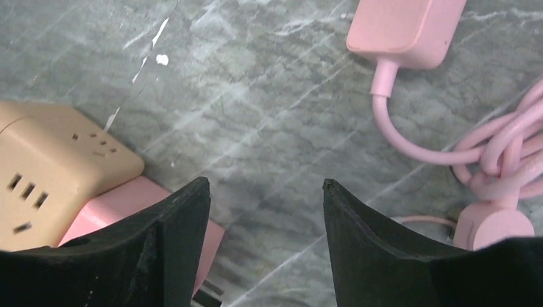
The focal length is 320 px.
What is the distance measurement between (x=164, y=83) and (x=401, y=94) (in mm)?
137

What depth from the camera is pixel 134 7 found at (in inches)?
6.96

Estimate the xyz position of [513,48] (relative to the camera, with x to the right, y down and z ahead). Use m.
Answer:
(0.141, -0.061, 0.179)

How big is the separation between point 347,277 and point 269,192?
9.8 centimetres

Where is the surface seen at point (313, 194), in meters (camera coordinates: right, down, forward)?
(0.025, 0.024, 0.191)

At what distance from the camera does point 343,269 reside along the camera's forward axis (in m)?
0.103

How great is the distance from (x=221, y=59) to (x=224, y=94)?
0.020m

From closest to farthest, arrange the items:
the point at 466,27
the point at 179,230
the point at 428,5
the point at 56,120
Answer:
1. the point at 179,230
2. the point at 428,5
3. the point at 56,120
4. the point at 466,27

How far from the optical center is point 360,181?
190 millimetres

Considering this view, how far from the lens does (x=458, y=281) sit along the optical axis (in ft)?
0.142

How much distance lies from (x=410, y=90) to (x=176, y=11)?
0.464 ft

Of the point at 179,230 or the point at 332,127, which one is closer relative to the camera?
the point at 179,230

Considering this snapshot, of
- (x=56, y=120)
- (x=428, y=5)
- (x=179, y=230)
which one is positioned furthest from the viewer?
(x=56, y=120)

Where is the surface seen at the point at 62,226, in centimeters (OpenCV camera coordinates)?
(-8.7, 3.0, 13.4)

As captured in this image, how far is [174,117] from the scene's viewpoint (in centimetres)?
18.5

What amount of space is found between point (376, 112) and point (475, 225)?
0.075 meters

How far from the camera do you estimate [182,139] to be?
0.187 metres

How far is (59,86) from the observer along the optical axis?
183 mm

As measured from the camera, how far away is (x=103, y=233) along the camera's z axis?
0.271 feet

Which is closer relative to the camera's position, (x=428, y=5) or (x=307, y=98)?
(x=428, y=5)

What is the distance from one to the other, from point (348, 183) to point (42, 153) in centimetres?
15.3

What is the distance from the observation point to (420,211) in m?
0.192
